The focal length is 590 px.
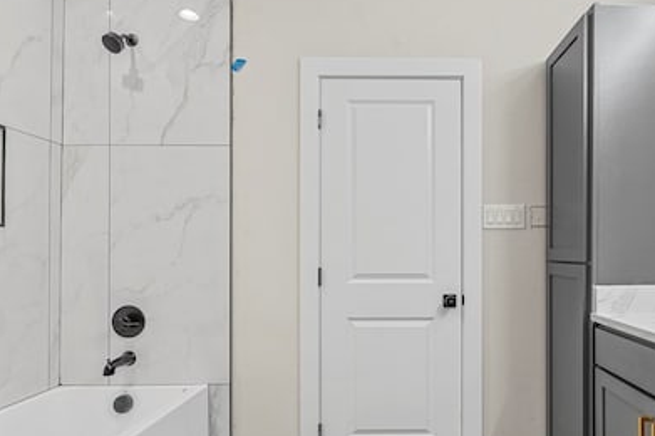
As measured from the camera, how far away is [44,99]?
115 inches

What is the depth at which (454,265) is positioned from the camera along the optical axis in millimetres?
2832

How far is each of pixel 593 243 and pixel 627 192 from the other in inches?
9.2

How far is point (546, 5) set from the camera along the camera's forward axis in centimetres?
286

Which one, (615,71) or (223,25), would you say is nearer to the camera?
(615,71)

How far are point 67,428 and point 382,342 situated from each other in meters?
1.49

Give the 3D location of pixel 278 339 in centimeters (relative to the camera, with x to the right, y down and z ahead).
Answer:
(-23, 59, 291)

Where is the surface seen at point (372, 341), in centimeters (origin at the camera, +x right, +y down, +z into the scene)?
(22, 60, 286)

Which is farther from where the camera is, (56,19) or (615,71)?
(56,19)

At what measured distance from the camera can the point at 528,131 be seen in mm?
2840

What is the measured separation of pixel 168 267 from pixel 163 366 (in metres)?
0.48

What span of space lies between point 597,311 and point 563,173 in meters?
0.65

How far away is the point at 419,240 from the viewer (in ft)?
9.37

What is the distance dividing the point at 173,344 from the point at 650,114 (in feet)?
7.67

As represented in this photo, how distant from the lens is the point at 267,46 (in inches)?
118

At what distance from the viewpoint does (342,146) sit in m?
2.91

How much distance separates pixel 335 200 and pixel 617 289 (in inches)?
53.0

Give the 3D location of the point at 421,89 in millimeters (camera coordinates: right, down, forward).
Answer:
(459, -617, 2879)

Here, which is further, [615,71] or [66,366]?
[66,366]

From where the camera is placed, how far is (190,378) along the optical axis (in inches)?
115

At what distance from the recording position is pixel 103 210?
302cm
